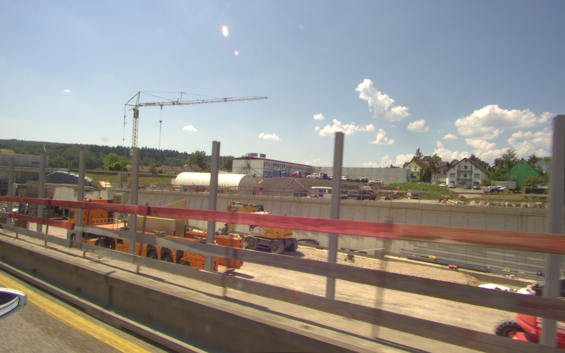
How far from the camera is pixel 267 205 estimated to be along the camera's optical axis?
35.4 m

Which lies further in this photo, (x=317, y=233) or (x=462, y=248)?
(x=317, y=233)

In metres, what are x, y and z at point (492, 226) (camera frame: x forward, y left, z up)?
(23.96, -17.41, -3.60)

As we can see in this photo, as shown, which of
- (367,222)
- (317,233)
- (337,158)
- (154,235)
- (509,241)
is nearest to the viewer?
(337,158)

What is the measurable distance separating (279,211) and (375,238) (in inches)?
448

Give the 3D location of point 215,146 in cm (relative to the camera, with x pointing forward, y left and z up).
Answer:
(1114, 258, 131)

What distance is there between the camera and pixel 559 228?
6115 mm

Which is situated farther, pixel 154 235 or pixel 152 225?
pixel 152 225

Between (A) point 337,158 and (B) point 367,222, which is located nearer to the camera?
(A) point 337,158

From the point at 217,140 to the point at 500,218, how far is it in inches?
967

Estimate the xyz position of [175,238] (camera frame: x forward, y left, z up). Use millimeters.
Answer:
(16914, 6296, -3200)

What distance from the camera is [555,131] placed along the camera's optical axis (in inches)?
248

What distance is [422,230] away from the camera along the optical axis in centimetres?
2645

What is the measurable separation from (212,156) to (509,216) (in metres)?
24.9

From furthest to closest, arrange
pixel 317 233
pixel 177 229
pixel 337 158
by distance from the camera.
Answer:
pixel 317 233 → pixel 177 229 → pixel 337 158

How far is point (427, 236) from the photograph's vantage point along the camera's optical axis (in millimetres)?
26176

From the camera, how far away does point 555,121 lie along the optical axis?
245 inches

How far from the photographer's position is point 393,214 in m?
28.0

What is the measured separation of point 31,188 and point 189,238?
80.7 metres

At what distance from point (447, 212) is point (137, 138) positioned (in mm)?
74734

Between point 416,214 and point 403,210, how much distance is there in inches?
46.2

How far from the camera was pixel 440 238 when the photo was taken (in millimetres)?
25618

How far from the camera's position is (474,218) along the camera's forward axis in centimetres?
2471
